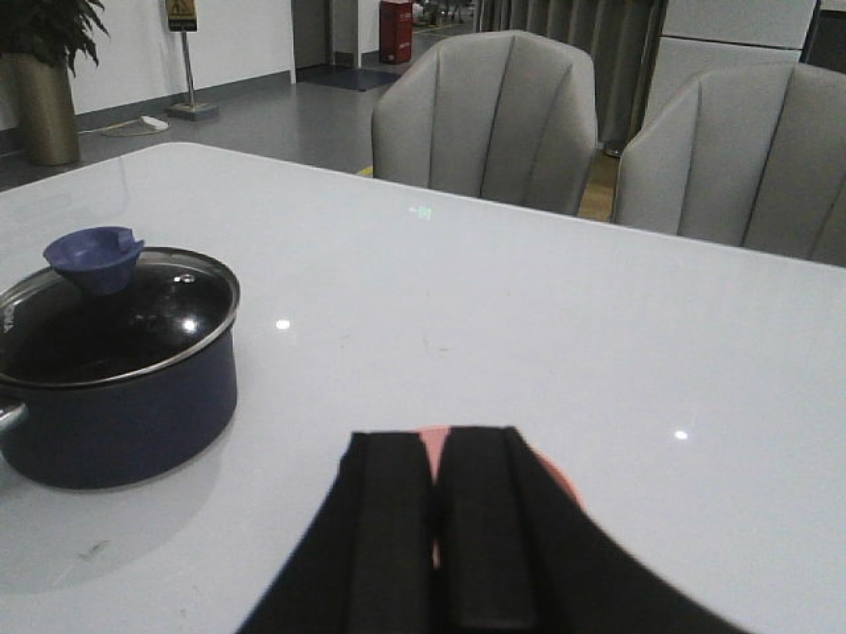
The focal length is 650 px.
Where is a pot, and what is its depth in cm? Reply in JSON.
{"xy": [119, 388], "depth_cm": 38.0}
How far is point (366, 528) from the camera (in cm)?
8.4
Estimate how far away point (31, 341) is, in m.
0.398
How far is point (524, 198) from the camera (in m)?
1.276
